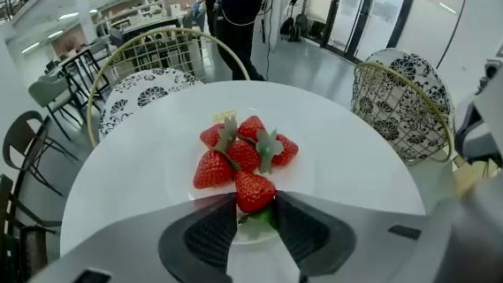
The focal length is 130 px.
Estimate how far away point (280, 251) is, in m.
0.086
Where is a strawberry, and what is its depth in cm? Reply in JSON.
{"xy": [255, 189], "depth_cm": 10.6}
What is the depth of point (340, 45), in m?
2.669
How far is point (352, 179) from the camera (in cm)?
13.2
